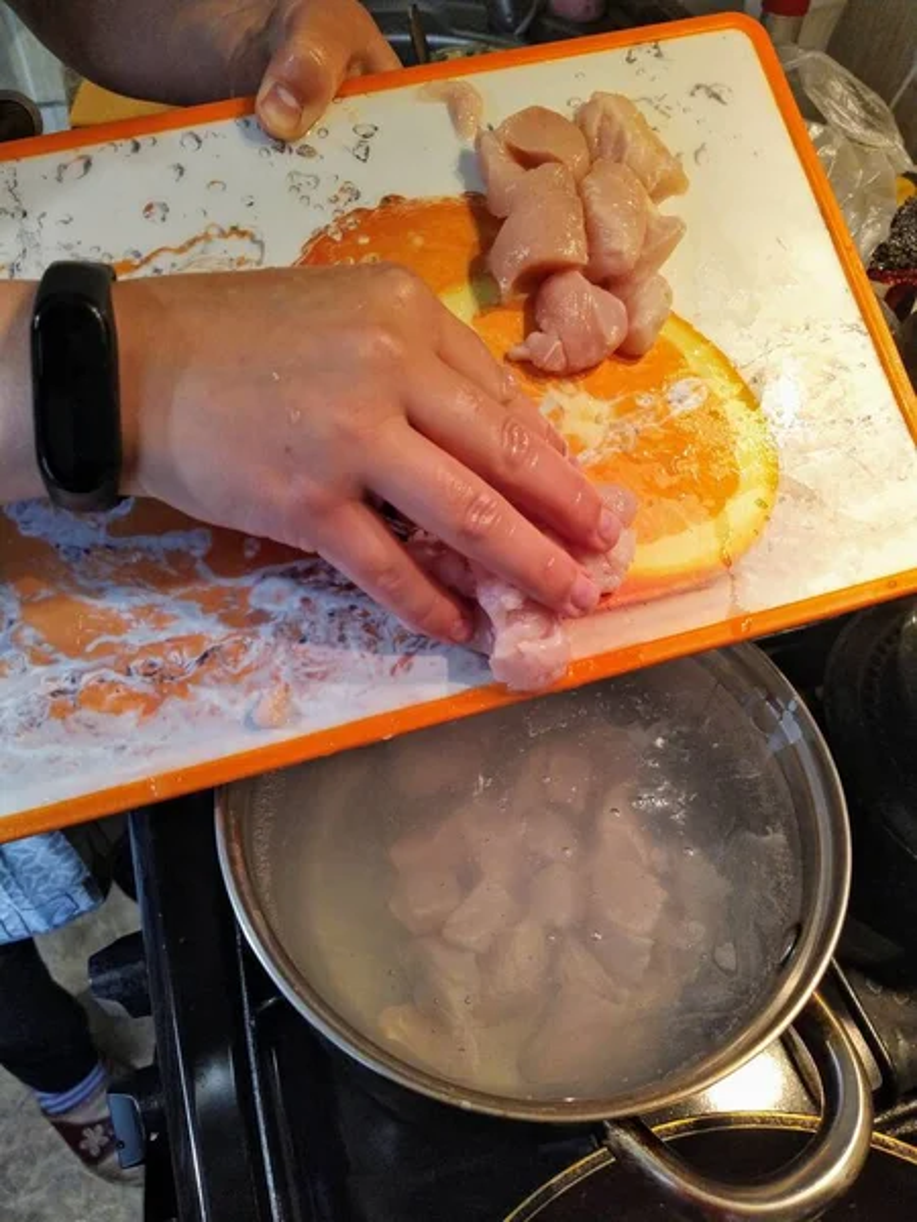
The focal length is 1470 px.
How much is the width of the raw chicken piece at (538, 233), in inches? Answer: 1.1
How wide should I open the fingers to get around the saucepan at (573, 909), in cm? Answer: 18.4
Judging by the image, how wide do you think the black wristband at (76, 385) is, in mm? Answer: 22
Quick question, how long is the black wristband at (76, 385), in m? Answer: 0.065
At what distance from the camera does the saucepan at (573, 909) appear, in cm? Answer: 44.1
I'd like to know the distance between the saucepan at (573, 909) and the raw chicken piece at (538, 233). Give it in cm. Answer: 20.7
